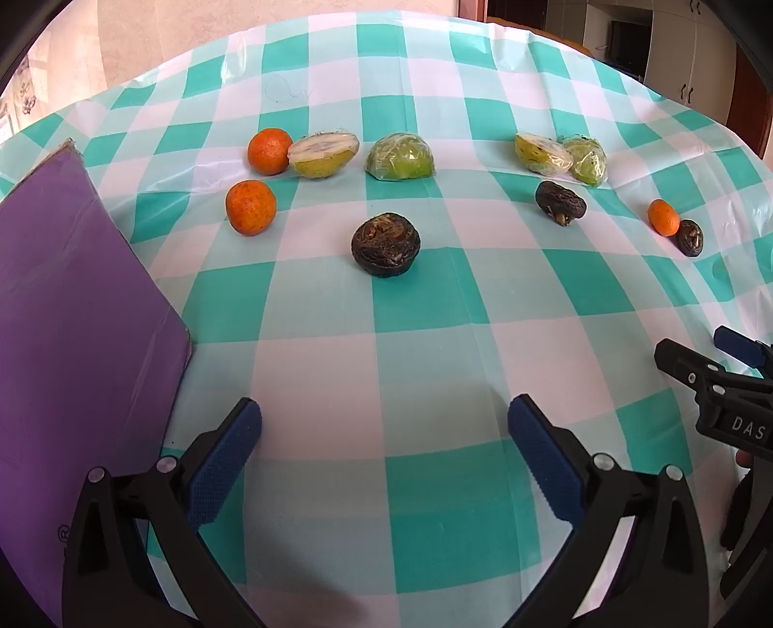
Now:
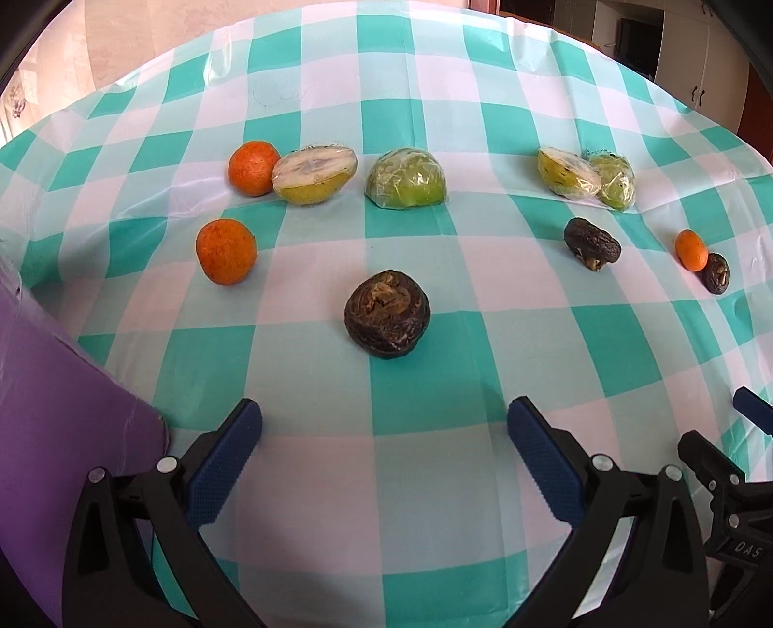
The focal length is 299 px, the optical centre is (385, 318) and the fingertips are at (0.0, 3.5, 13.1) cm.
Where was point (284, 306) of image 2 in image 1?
[300, 247]
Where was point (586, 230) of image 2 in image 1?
[552, 188]
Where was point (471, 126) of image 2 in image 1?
[456, 117]
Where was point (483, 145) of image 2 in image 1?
[467, 133]
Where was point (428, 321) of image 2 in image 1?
[419, 248]
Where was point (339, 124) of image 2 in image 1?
[342, 117]
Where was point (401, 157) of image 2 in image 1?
[395, 139]
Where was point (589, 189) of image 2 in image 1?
[560, 164]
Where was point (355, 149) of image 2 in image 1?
[357, 135]
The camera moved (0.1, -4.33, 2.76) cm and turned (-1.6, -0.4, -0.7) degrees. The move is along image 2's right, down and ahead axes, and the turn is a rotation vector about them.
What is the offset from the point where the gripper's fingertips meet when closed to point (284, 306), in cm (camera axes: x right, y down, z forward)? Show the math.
Same point in image 1: (300, 247)
Lens distortion: small
With the camera's turn undone = (300, 247) rotated by (1.6, 0.4, 0.7) degrees = (303, 237)
Disparity in y = 237 - 306 = -69 px
Pixels from centre = 237 - 318 = -81 px
Depth = (focal length · move down - pixels from centre · move ahead) / disparity = (299 · (-4.33) - (-81) · 2.76) / (-69) = (-1294.67 - (-223.56)) / (-69) = -1071.11 / (-69) = 15.5 cm
Right of the camera ≈ -5.5 cm
Down from the camera ≈ -0.6 cm
From the fingertips = (right, down, depth) - fingertips = (-5.5, -0.6, 15.5) - (0.0, 3.5, 13.1) = (-5.5, -4.1, 2.4) cm
Is that point where the fingertips would close? no
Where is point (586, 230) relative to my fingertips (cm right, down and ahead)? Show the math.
Same point in image 1: (552, 188)
Lens distortion: too large to triangulate
Estimated depth ≈ 14.7 cm
Right of the camera ≈ 12.3 cm
Down from the camera ≈ -5.4 cm
From the fingertips = (right, down, depth) - fingertips = (12.3, -5.4, 14.7) - (0.0, 3.5, 13.1) = (12.3, -8.9, 1.6) cm
Is that point where the fingertips would close? no
